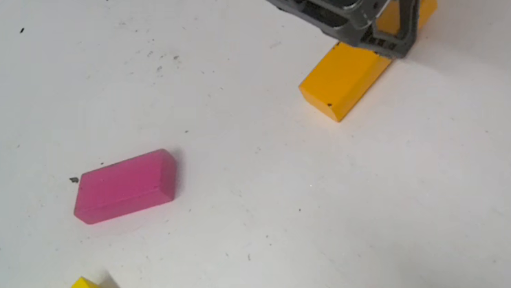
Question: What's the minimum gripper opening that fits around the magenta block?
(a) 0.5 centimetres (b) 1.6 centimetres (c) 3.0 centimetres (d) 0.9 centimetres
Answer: c

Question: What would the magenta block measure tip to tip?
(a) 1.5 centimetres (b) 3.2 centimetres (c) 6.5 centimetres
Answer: c

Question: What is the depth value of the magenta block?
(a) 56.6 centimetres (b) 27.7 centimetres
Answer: b

